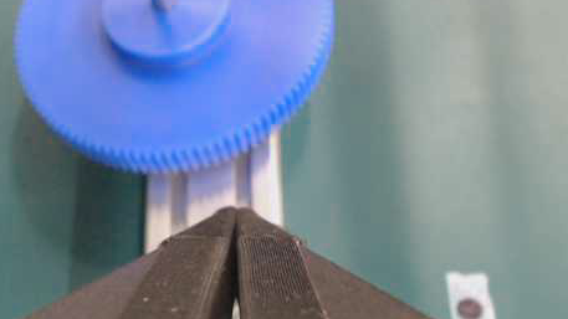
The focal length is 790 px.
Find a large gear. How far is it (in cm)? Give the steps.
Location: (153, 91)
Edge pixels: (15, 39), (331, 39)
Apparent size = 331 - 15 = 316 px
Actual size ≈ 15.7 cm
Distance = focal length · actual size / apparent size = 790 · 15.7 / 316 = 39.2 cm
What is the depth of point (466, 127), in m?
0.404
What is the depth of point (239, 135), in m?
0.355
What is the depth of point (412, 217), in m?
0.385
